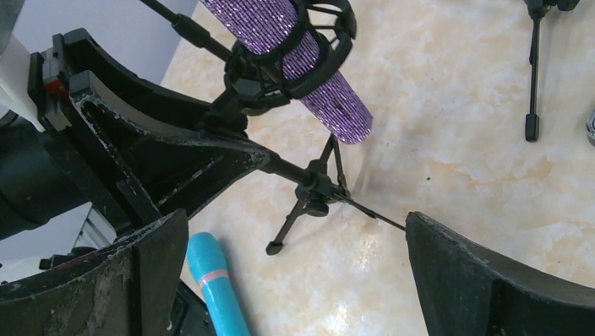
The tripod stand at column 307, row 195 has a depth from the camera of 0.336m.
The camera depth at pixel column 359, row 219 is 0.371m.
The distance between the lens and pixel column 232, row 128 is 0.265m.
Of the two, pixel column 113, row 300 and pixel column 453, row 158, the farther is pixel column 453, row 158.
By my estimate, pixel column 302, row 117 is 0.463m from the camera.
Relative to the camera, pixel column 555, row 78 sits at a depth of 0.295m.
Straight-line distance, pixel column 113, row 300 to the tripod stand at column 307, row 195: 0.251m.
